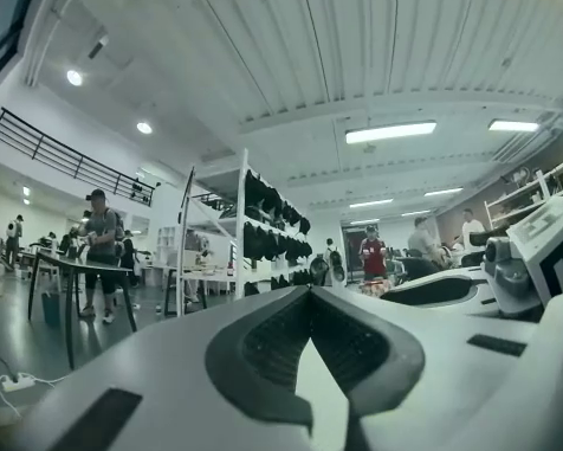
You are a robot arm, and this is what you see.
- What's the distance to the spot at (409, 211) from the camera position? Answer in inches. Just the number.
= 192.9
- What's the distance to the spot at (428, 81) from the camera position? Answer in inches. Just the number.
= 48.7
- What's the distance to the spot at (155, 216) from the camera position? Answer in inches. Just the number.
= 243.7
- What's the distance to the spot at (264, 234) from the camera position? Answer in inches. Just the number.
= 56.9
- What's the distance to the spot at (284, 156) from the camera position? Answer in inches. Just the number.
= 123.6
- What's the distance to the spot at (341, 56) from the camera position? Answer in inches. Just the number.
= 47.3
